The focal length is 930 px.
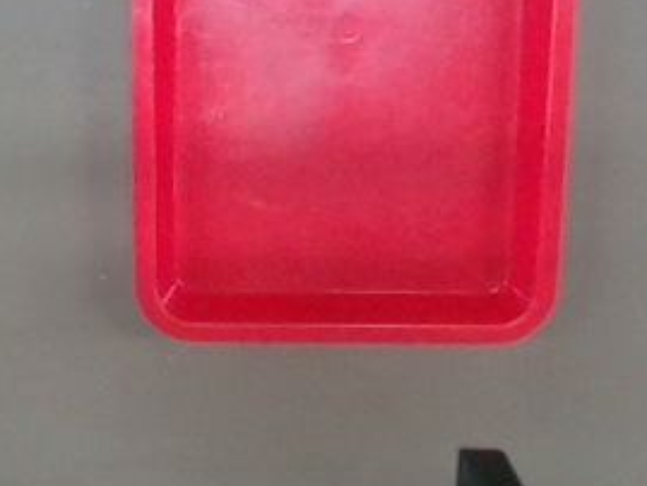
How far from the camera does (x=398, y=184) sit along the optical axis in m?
0.605

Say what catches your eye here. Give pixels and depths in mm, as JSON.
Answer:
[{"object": "tray", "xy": [359, 63], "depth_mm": 582}]

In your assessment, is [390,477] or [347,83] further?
[390,477]

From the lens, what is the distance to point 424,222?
2.013 feet

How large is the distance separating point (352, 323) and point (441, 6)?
0.206 metres

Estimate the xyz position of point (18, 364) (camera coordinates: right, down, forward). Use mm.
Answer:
(-205, 81, 624)

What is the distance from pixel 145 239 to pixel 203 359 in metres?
0.102

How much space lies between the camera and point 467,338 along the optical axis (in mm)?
607

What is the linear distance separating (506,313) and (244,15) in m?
0.251

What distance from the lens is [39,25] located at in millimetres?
562

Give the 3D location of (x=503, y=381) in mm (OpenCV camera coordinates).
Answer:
(119, 90, 648)

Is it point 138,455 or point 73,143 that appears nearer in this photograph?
point 73,143

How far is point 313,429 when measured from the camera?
65.0 centimetres

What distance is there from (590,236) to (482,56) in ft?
0.457

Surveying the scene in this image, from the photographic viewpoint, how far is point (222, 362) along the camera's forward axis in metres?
0.633

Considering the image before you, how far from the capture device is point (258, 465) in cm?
65.5

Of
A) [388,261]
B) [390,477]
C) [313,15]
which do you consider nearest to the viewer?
[313,15]

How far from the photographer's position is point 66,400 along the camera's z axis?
0.633 metres
